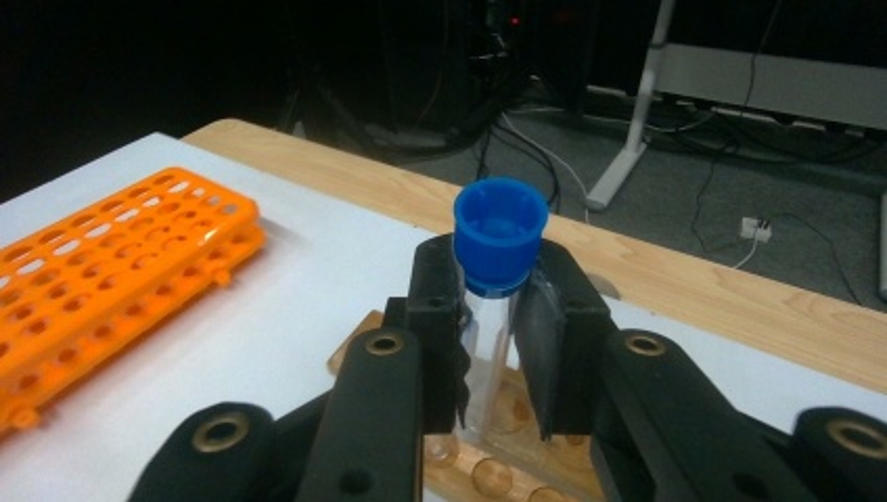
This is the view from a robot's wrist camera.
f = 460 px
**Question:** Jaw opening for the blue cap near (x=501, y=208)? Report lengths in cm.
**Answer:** I'd put it at 1.4 centimeters.

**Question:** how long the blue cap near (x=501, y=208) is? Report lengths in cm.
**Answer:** Probably 2.1 centimeters.

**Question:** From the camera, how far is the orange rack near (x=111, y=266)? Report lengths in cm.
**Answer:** The camera is 30.7 centimeters from the orange rack near (x=111, y=266).

